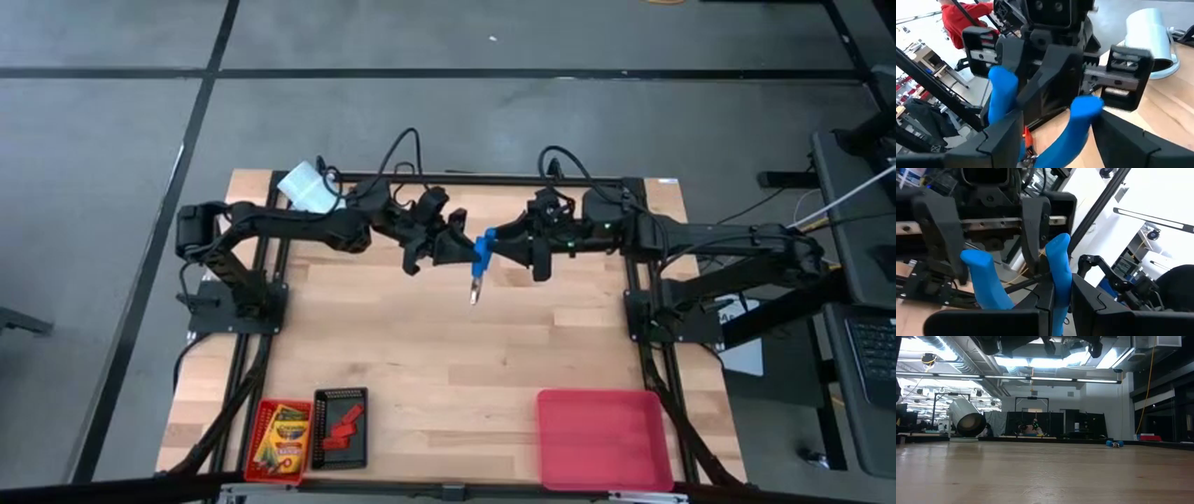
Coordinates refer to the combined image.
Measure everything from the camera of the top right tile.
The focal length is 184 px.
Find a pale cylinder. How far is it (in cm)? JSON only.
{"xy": [1150, 36], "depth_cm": 46.3}
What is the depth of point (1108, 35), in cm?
268.7
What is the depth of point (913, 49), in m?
4.571
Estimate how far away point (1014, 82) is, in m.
0.110
